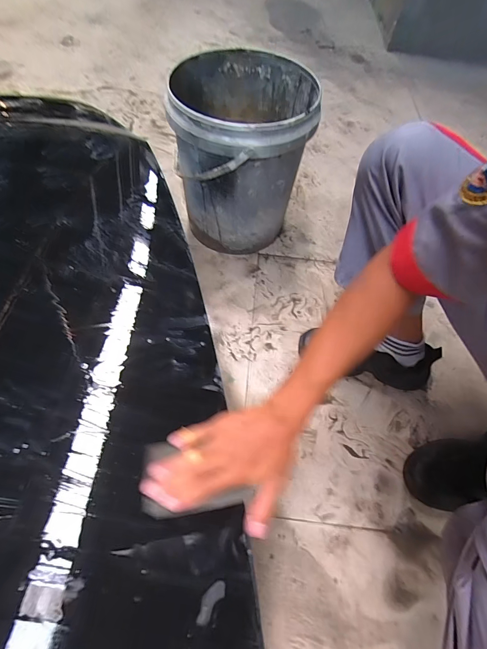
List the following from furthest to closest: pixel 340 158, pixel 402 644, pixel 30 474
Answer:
1. pixel 340 158
2. pixel 402 644
3. pixel 30 474

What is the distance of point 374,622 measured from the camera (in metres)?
0.550

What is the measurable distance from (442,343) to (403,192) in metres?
0.510

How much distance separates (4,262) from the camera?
48.3 cm

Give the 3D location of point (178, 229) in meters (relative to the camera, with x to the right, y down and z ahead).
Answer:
(-0.119, -0.175, 0.582)

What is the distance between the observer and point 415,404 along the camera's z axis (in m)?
0.720

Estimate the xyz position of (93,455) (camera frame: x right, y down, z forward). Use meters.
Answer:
(-0.172, 0.149, 0.379)

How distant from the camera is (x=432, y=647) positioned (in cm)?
54.1

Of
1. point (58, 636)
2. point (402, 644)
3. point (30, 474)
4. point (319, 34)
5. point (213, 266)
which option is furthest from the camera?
point (319, 34)

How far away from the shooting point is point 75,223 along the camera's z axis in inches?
21.11

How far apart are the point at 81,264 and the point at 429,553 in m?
0.760

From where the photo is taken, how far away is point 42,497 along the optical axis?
35.6 cm

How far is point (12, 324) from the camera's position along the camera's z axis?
0.437 metres

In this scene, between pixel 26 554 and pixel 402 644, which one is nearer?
pixel 26 554

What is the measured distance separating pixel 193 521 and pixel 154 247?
0.401 metres

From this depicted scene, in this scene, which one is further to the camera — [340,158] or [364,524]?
[340,158]

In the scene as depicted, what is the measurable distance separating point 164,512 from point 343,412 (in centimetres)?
44.7

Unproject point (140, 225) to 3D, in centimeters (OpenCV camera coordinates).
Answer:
(-18.3, -17.7, 56.5)

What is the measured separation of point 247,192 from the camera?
68.3cm

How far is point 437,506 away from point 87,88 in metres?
1.711

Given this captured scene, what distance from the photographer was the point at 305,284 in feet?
2.781

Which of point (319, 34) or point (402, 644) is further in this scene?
point (319, 34)

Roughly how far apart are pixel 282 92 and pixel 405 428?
800 millimetres
